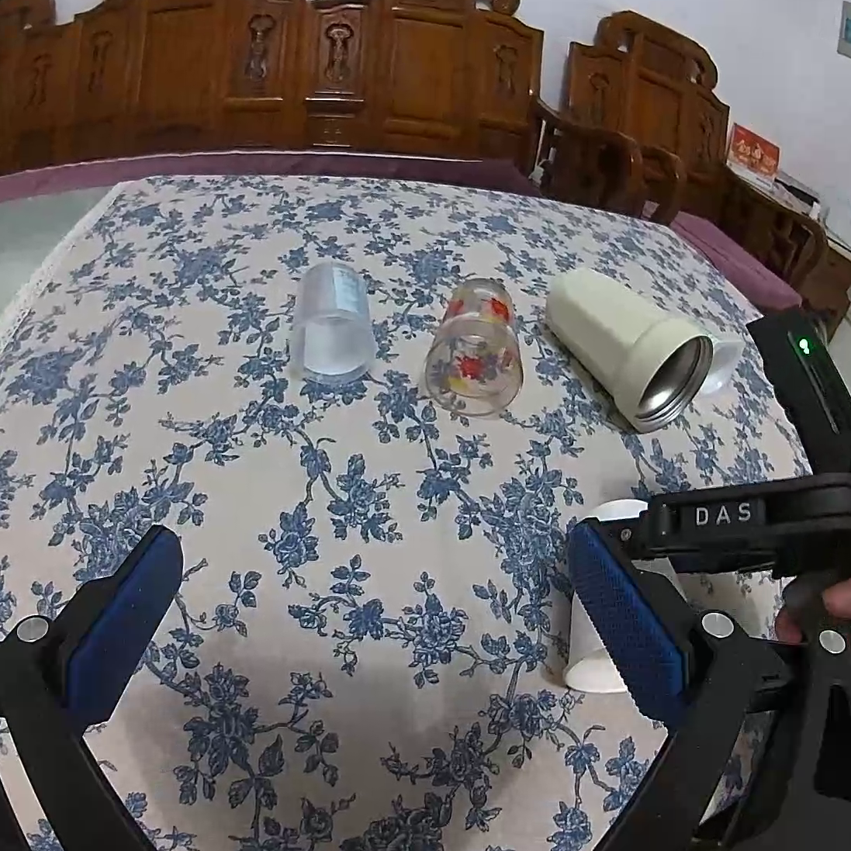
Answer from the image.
If you faced the camera, which of your ears, right or left, would be farther from the cream steel tumbler?
Answer:
right
Should a planner that only sees the left half of the picture be able to grasp the cream steel tumbler?
Answer:
no
